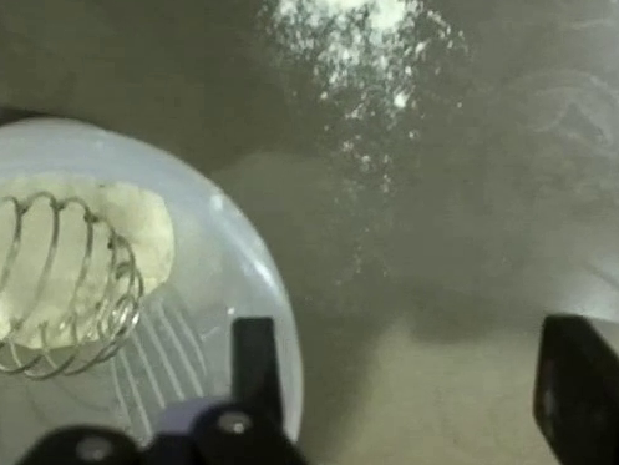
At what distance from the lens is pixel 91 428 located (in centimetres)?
11.9

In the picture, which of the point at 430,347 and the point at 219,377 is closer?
the point at 219,377

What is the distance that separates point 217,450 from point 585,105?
8.64 inches

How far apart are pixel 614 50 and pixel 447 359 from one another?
0.11 metres

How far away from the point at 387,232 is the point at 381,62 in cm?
5.4

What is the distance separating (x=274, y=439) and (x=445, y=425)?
0.703ft

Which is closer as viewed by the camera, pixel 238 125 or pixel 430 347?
pixel 238 125

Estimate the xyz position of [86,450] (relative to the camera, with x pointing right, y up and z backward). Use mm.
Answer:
(-28, -28, -113)

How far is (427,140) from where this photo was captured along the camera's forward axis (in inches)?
11.59

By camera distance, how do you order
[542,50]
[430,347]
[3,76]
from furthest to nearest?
1. [430,347]
2. [542,50]
3. [3,76]

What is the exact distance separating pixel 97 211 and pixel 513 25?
0.14 m

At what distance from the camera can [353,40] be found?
0.28 meters

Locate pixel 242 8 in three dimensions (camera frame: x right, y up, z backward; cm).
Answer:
(-2.0, 6.6, -27.3)

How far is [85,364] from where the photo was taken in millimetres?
271

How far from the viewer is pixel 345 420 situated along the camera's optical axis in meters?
0.32

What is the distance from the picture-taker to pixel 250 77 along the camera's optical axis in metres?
0.28

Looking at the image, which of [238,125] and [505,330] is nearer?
[238,125]

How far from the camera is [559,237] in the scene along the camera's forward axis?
1.022ft

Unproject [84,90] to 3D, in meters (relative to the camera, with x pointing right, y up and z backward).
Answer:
(-0.067, 0.042, -0.271)

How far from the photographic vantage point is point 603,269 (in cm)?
31.8

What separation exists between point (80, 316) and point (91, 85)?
0.225ft

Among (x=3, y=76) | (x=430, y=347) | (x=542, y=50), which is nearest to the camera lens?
(x=3, y=76)

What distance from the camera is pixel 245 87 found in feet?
0.92
